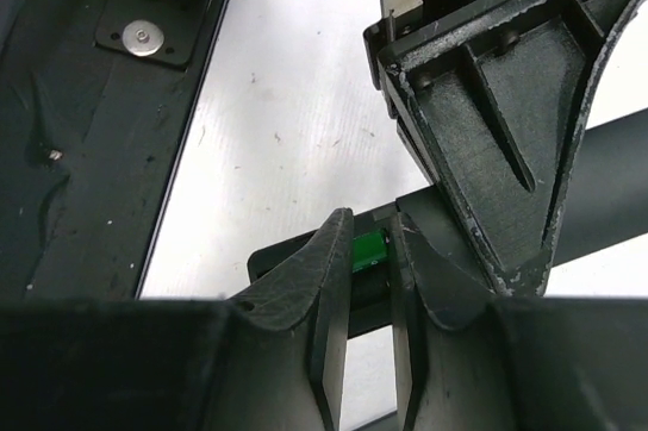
### Work out how far the green battery near (369, 248) is from the camera's viewpoint.
Close to 14.2 cm.

